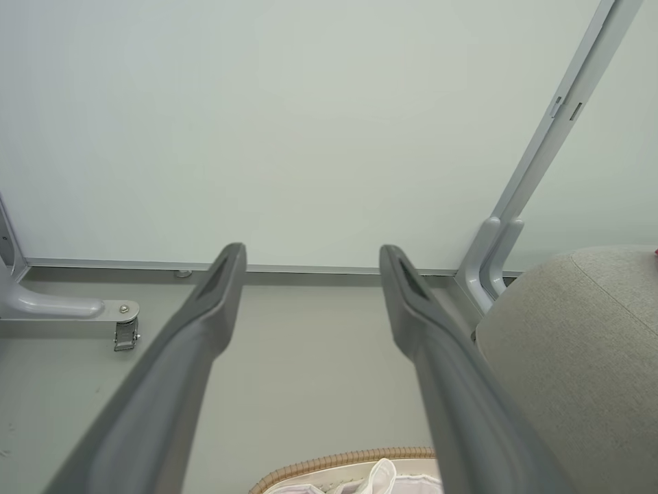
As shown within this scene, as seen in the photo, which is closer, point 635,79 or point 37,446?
point 37,446

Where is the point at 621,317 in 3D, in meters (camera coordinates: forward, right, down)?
(0.420, 0.355, 0.085)

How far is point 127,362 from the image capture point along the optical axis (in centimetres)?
55.3

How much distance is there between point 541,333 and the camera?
1.609ft

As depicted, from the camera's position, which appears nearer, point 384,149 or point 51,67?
point 51,67

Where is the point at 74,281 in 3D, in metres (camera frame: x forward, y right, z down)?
(0.657, -0.537, 0.074)

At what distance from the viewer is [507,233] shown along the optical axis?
0.797 meters

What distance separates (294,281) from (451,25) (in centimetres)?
58.7

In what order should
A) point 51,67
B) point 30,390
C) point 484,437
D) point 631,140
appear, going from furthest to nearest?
point 631,140 → point 30,390 → point 51,67 → point 484,437

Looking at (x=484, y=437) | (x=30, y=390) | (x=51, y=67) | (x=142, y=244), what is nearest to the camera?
(x=484, y=437)

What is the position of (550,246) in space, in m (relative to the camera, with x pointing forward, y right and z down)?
(0.876, 0.561, -0.002)

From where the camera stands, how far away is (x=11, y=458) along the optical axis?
40.9 centimetres

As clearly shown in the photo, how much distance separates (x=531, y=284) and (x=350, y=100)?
0.405 m

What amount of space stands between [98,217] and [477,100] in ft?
2.313

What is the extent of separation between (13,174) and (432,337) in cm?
68.3

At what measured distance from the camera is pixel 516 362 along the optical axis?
526mm

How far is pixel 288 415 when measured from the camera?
1.815 ft

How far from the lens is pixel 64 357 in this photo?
0.534 m

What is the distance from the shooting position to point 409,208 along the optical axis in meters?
0.704

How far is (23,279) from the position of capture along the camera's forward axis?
0.626 meters

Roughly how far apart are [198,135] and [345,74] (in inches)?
9.97

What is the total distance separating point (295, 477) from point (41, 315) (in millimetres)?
469
